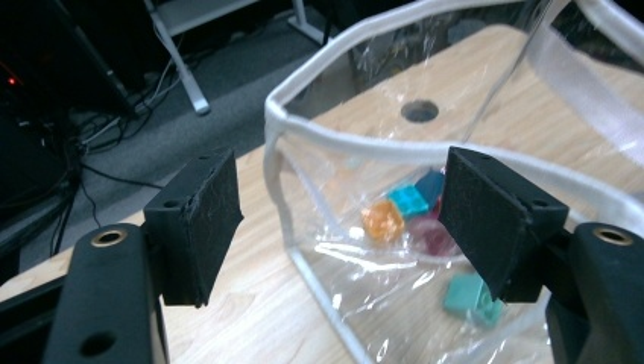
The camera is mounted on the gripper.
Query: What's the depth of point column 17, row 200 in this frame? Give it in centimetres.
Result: 127.6 centimetres.
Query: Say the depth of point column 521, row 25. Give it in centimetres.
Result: 24.7 centimetres.
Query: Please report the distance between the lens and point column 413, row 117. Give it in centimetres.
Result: 43.3 centimetres.
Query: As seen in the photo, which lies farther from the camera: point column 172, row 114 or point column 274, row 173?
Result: Point column 172, row 114.
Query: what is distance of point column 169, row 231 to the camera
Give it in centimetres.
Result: 7.4 centimetres.
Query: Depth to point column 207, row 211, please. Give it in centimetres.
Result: 8.4 centimetres.
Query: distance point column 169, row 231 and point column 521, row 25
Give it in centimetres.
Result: 28.5 centimetres.
